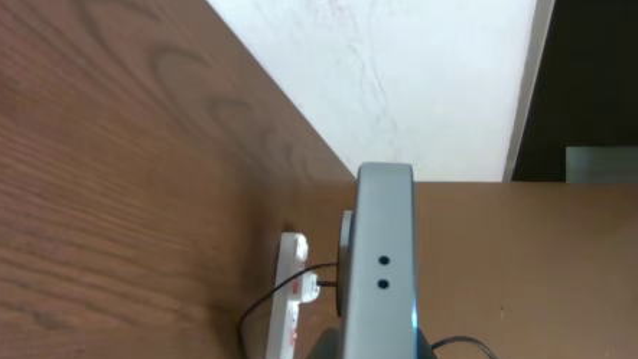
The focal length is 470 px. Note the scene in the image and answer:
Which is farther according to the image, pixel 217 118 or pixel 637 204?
pixel 637 204

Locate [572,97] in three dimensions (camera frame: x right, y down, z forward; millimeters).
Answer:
(416, -136, 733)

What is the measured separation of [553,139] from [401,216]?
37.02 inches

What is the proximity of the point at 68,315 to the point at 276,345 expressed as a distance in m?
0.39

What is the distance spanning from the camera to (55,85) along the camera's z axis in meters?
0.36

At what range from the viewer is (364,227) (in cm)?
9.4

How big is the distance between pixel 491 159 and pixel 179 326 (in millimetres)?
714

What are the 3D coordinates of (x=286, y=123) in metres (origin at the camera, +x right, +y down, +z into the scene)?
(-0.050, -0.091, 0.772)

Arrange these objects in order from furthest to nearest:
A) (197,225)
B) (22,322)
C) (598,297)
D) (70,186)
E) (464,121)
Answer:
(598,297)
(464,121)
(197,225)
(70,186)
(22,322)

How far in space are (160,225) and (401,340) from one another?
434 millimetres

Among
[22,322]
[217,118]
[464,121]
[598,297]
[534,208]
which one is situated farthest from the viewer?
[534,208]

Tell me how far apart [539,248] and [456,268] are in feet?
0.62

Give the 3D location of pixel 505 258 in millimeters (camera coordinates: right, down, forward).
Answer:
(422, 179, 1019)

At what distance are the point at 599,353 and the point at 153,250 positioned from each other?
0.90 m

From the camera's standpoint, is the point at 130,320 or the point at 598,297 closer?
the point at 130,320

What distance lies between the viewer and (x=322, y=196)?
965 millimetres

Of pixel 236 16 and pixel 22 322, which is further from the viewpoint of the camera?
pixel 236 16

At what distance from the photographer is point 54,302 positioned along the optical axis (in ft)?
1.18

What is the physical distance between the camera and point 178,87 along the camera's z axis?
497mm

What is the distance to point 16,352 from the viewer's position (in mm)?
334

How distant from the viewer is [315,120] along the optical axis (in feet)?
2.84

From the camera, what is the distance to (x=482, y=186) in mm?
1093

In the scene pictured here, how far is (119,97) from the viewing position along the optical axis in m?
0.42
